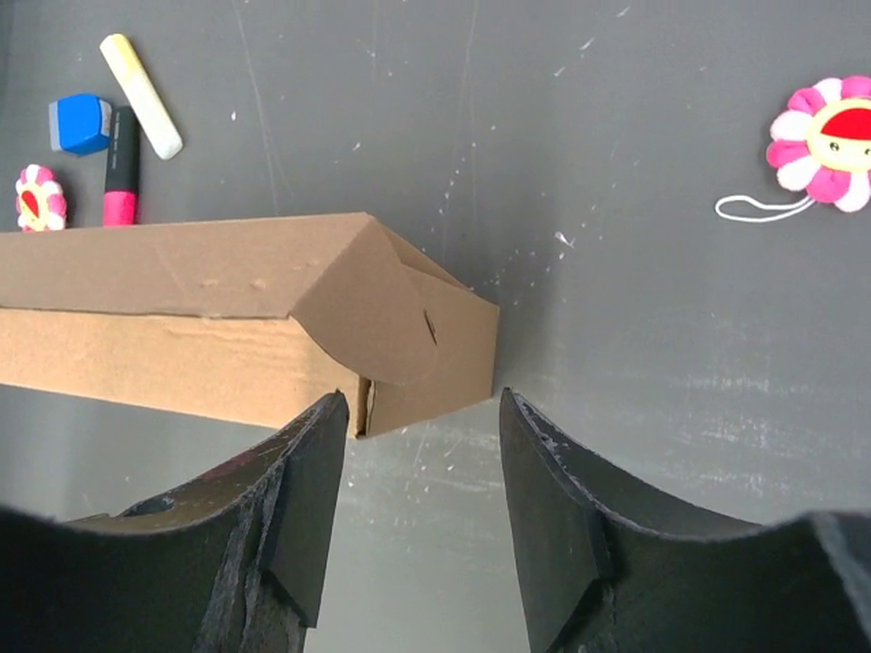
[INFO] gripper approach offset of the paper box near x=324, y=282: 2.7cm.
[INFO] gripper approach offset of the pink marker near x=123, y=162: 30.1cm.
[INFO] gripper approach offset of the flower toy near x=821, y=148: 16.6cm.
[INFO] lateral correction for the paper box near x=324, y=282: Left.
